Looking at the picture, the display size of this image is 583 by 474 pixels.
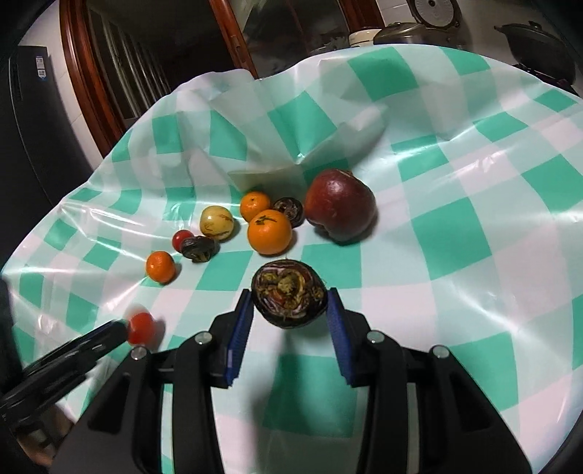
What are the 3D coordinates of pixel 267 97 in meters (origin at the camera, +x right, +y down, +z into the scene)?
(-0.024, -0.136, 0.182)

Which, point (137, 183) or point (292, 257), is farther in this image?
point (137, 183)

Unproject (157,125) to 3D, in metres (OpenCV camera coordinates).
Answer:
(-0.188, -0.160, 0.241)

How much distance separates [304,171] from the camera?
0.802 ft

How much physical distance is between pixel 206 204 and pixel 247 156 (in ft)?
0.388

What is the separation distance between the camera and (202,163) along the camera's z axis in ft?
0.876

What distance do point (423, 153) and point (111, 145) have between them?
118.9 cm

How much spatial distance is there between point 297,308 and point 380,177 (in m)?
0.186

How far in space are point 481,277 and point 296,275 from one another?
13.5 cm

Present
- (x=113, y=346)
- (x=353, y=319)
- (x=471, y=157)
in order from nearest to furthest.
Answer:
(x=353, y=319) → (x=113, y=346) → (x=471, y=157)

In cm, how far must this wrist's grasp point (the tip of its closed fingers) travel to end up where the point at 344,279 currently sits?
6.6

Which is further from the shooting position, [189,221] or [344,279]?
[189,221]

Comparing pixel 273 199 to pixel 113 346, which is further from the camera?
pixel 273 199

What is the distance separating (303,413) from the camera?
107 mm

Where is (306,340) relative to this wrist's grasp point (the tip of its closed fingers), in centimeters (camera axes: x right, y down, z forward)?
(0.9, 3.4, 1.9)

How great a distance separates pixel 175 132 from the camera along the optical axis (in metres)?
0.243

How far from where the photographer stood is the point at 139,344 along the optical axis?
15.2cm

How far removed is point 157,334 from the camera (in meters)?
0.184

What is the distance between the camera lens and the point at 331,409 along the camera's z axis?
0.105 meters

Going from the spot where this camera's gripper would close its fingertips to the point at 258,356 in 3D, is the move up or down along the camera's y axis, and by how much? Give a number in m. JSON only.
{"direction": "down", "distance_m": 0.048}

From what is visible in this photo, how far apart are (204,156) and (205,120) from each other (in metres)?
0.048

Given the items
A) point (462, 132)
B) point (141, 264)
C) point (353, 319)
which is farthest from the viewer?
point (141, 264)

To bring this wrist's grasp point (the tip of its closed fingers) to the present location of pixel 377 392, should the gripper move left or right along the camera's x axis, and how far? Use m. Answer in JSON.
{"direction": "right", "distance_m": 0.022}

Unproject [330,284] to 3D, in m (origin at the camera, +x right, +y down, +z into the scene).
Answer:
(0.031, 0.037, 0.180)

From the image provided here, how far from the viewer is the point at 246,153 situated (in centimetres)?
22.3

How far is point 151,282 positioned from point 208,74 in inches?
10.65

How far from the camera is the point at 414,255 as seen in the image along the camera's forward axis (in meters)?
0.165
